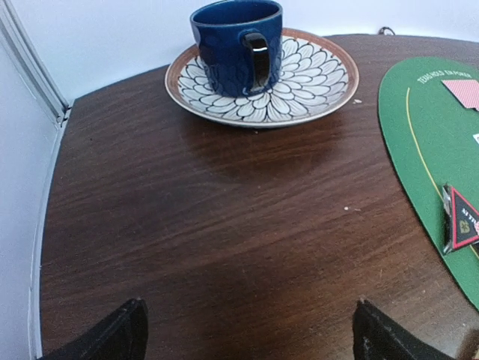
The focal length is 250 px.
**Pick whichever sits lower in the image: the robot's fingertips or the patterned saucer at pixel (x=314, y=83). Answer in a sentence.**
In the image, the robot's fingertips appear lower than the patterned saucer at pixel (x=314, y=83).

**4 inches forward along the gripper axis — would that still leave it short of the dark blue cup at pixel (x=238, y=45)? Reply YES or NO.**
YES

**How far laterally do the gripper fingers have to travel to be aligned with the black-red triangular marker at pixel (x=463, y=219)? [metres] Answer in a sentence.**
With respect to the gripper tips, the lateral displacement of the black-red triangular marker at pixel (x=463, y=219) is 0.180 metres right.

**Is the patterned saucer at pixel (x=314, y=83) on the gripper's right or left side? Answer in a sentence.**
To line up with the patterned saucer at pixel (x=314, y=83), the gripper must shift right.

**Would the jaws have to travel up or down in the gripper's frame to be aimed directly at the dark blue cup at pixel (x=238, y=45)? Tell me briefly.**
Go up.

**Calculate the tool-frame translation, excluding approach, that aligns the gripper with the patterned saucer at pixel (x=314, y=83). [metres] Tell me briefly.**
Move 0.074 metres right and 0.086 metres up.

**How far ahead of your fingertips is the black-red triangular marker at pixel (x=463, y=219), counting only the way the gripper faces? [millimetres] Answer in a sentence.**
Only counting the approach direction, the black-red triangular marker at pixel (x=463, y=219) is forward of the fingertip plane by 70 millimetres.

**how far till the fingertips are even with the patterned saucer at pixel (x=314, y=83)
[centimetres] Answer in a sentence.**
The forward distance from the fingertips along the approach axis to the patterned saucer at pixel (x=314, y=83) is 22.4 centimetres.

